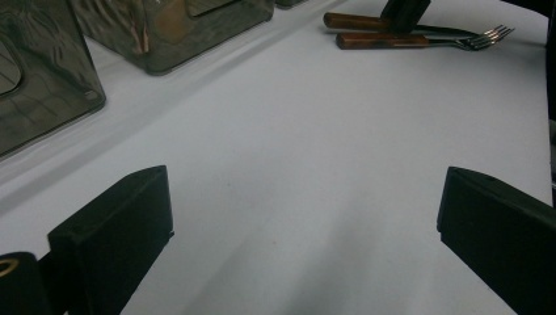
[INFO] line length the spot at pixel (55, 188) to the spot at pixel (175, 198) (meters): 0.06
[INFO] the spot at pixel (175, 198) depth estimate (meters): 0.15
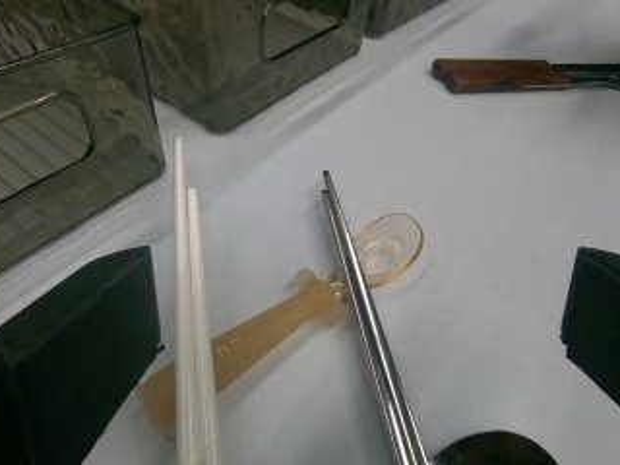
[INFO] line length the spot at pixel (173, 47) to the spot at pixel (309, 260) (meters): 0.13
[INFO] the spot at pixel (309, 260) depth estimate (meters): 0.19
